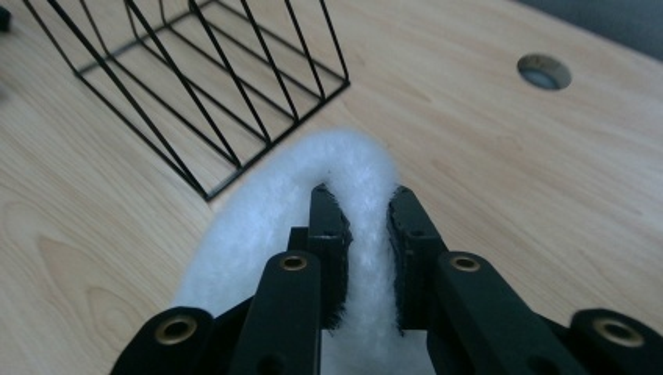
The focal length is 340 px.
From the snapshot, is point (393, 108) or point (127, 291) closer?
point (127, 291)

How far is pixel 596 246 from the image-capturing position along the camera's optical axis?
0.231 m

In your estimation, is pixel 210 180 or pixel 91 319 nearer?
pixel 91 319

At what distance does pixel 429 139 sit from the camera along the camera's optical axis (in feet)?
0.898

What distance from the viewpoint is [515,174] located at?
0.850 feet

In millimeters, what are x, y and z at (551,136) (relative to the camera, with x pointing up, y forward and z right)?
(41, 278, 181)

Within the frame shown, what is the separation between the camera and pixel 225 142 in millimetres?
254

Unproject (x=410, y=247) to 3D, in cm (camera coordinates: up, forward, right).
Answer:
(-1.4, 7.6, 1.8)

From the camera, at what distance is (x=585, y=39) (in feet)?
1.110

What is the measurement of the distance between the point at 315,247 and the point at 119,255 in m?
0.201

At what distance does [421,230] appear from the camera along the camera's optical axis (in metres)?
0.080

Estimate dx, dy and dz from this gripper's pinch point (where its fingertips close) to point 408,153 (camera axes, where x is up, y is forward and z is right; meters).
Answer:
(0.033, 0.154, 0.052)

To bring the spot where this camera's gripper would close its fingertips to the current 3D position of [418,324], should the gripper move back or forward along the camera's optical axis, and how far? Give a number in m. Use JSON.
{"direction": "back", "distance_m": 0.033}

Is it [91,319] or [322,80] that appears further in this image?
[322,80]

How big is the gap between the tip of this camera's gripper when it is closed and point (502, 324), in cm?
6.4

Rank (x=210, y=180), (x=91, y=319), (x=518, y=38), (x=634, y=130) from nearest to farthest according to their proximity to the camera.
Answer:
(x=91, y=319)
(x=210, y=180)
(x=634, y=130)
(x=518, y=38)

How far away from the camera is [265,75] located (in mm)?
306

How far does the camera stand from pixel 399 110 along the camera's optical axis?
289mm

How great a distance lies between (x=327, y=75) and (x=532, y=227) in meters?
0.205

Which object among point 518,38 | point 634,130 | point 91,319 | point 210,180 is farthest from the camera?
point 518,38

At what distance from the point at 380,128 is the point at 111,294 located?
0.222 meters

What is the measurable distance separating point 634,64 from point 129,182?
45.8 cm

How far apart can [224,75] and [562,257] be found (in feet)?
0.990

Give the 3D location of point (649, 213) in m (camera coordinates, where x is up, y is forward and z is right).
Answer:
(-0.019, 0.244, 0.230)

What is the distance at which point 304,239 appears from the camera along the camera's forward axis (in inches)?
3.35

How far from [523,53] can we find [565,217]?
175mm

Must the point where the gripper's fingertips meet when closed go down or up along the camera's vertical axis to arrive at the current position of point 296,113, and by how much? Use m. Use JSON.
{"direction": "up", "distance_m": 0.067}
